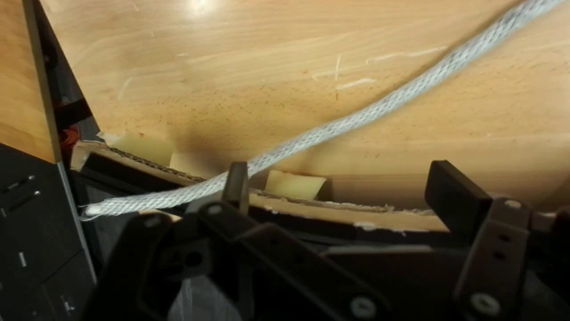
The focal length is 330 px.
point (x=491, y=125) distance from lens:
33.3 centimeters
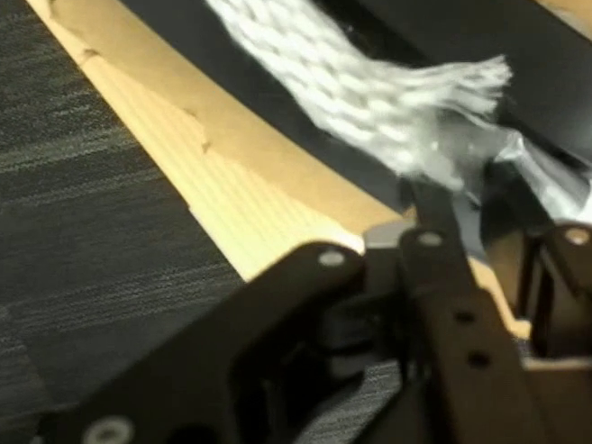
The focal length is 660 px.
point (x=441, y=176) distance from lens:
17.4 centimeters
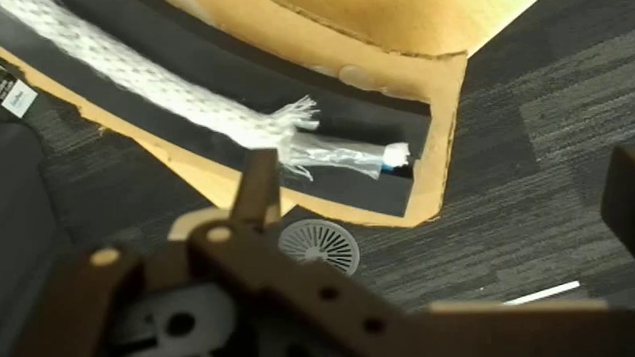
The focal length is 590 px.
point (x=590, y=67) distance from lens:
136.3 centimeters
